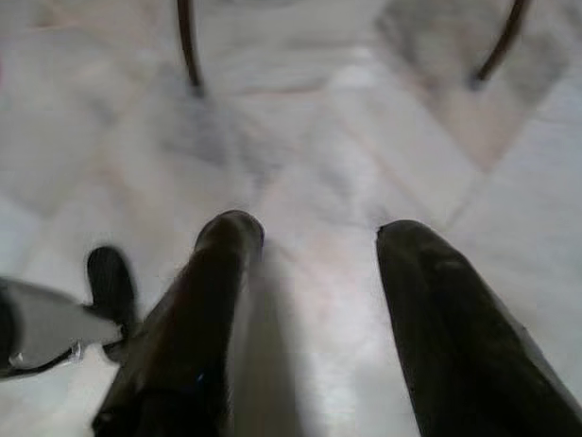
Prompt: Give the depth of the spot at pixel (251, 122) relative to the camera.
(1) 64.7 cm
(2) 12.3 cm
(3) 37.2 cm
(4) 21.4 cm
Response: (1) 64.7 cm

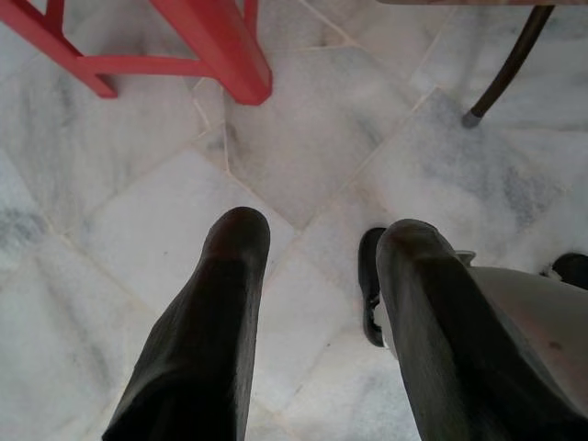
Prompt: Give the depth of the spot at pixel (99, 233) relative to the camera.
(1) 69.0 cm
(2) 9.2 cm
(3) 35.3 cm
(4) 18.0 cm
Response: (1) 69.0 cm

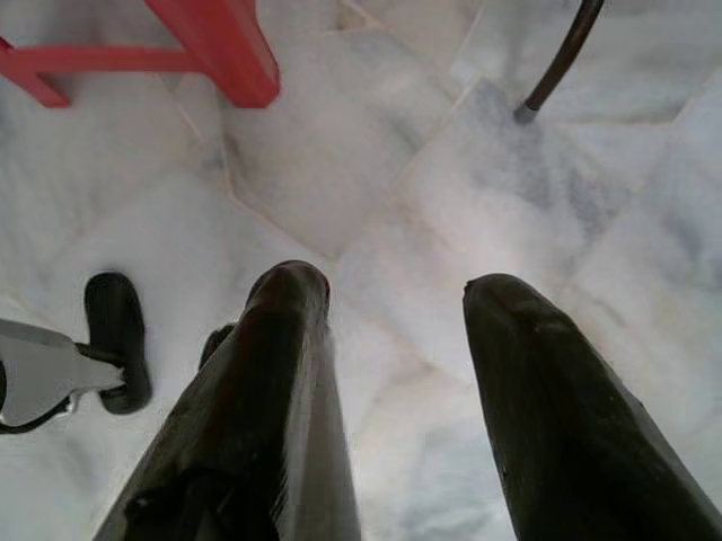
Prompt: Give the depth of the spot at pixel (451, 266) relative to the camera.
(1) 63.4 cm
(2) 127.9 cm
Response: (1) 63.4 cm

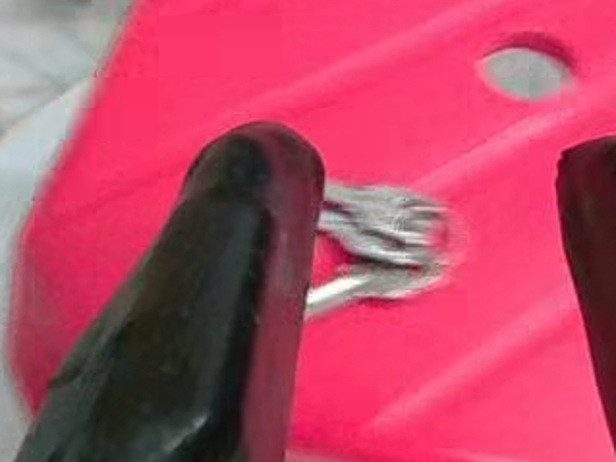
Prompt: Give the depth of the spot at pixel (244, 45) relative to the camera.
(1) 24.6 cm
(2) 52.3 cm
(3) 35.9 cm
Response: (1) 24.6 cm

